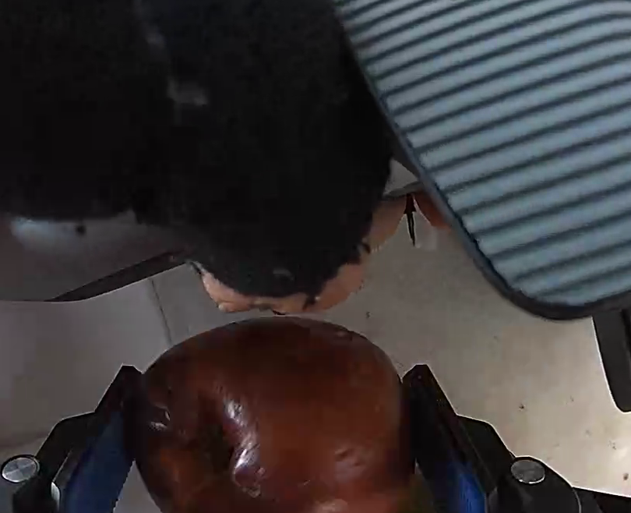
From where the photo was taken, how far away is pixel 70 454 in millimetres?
79

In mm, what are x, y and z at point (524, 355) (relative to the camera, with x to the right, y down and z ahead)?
(83, 39, 175)

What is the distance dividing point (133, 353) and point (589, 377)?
0.613 ft

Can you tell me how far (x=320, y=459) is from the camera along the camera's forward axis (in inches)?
3.55

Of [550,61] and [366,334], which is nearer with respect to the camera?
[550,61]

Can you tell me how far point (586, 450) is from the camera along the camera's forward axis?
6.42 inches

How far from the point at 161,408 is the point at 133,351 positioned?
3.52 inches

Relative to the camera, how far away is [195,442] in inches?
3.77

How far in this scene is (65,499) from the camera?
0.230ft

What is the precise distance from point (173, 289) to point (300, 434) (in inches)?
4.42

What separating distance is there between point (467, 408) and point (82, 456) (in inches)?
5.51

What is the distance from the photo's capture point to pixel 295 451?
8.9 cm

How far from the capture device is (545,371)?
17.3 centimetres

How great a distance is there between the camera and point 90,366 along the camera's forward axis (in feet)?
0.588

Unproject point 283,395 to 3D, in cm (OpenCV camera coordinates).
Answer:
(-0.6, 2.8, 9.4)

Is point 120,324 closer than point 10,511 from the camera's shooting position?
No

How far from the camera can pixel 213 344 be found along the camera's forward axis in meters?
0.102

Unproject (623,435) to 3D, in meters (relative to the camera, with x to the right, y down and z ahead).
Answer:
(0.132, 0.074, 0.162)

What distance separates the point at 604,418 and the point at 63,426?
0.632 feet

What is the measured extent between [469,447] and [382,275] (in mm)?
104
